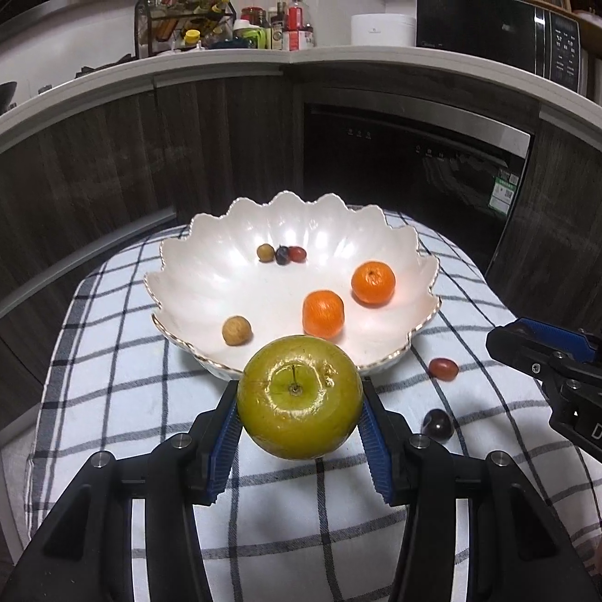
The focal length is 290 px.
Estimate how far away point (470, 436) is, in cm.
19.3
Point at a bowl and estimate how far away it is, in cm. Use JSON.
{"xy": [211, 279], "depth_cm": 31.5}
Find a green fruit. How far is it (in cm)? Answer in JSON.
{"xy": [298, 396], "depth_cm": 8.8}
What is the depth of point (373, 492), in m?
0.170
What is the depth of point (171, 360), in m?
0.251
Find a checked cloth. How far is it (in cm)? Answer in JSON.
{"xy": [291, 531], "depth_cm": 15.1}
